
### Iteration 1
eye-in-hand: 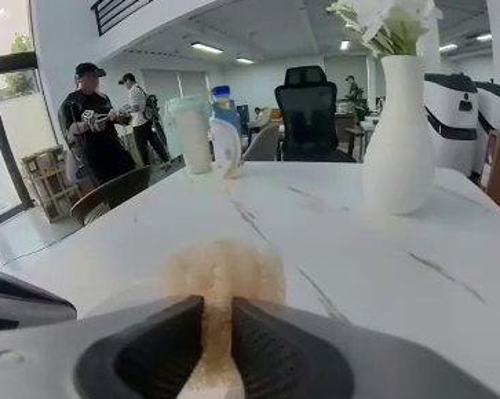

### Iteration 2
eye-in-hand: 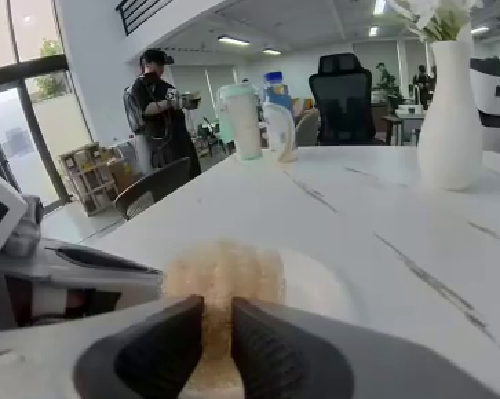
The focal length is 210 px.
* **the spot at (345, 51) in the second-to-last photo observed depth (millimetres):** 4562
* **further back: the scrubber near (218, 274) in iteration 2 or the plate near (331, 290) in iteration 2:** plate
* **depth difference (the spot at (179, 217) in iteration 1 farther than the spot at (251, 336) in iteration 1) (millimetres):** 235
